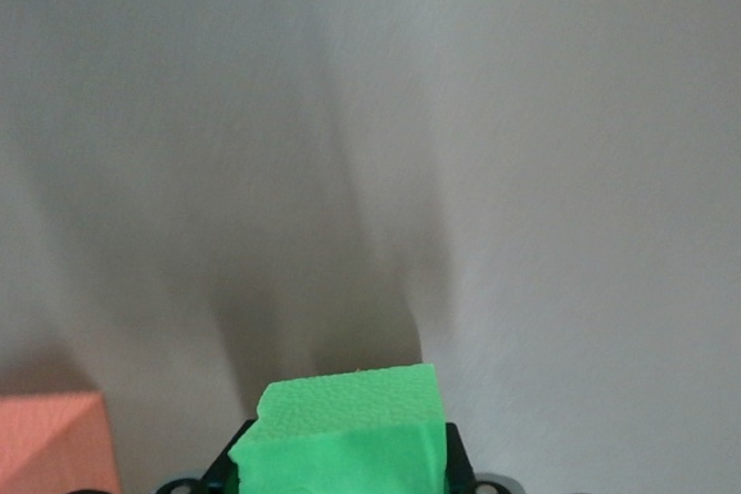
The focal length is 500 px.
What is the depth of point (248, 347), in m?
0.192
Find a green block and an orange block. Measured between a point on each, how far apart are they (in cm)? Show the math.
Green block: pixel (340, 459), depth ≈ 12.6 cm
Orange block: pixel (35, 447), depth ≈ 15.6 cm
Gap across the image ≈ 10.0 cm
Depth gap = 15.6 - 12.6 = 3.0 cm
Straight-line distance = sqrt(gap across the image^2 + depth gap^2) = sqrt(10.0^2 + 3.0^2) = 10.4 cm
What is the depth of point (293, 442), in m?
0.125
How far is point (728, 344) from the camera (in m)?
0.200
